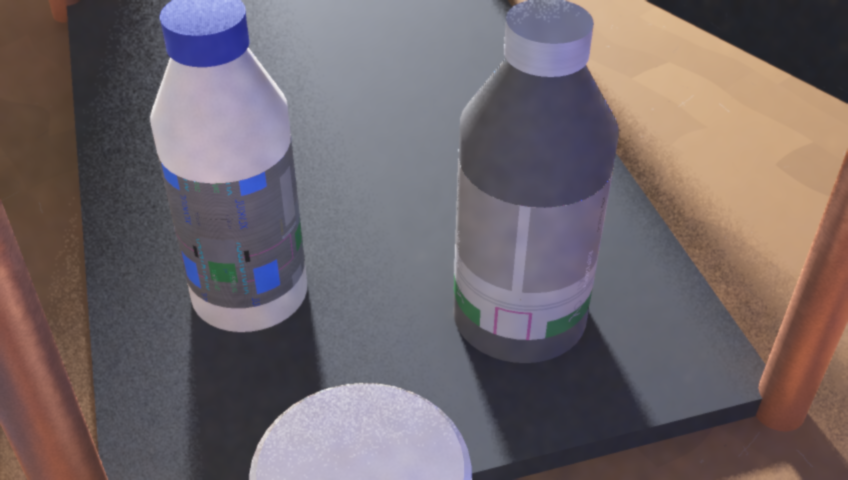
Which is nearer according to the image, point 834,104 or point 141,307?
point 141,307

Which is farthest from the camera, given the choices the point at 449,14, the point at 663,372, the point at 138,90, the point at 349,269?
the point at 449,14

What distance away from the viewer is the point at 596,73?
59.8 cm

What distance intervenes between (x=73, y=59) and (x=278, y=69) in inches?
4.83

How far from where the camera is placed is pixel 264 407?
1.315ft

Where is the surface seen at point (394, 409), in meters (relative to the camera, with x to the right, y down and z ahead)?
(-0.008, 0.047, 0.273)

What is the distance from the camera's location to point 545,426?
1.294ft

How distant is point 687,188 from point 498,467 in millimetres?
211

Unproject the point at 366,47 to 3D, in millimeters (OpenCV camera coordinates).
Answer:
(-35, -116, 596)

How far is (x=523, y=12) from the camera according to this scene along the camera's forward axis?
1.124 ft

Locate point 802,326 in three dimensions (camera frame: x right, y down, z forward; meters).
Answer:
(0.141, 0.032, 0.369)

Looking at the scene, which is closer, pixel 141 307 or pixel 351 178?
pixel 141 307

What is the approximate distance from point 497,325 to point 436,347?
3.3cm

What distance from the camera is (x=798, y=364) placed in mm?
380

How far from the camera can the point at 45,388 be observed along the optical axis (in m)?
0.27

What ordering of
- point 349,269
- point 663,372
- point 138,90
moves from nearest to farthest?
point 663,372 < point 349,269 < point 138,90

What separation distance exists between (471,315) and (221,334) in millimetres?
109

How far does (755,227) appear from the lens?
49.8cm

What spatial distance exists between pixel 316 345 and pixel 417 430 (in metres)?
0.16

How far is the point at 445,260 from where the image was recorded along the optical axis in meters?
0.46

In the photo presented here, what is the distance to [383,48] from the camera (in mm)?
595

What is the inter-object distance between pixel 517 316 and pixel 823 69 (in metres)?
0.54

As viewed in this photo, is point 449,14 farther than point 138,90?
Yes
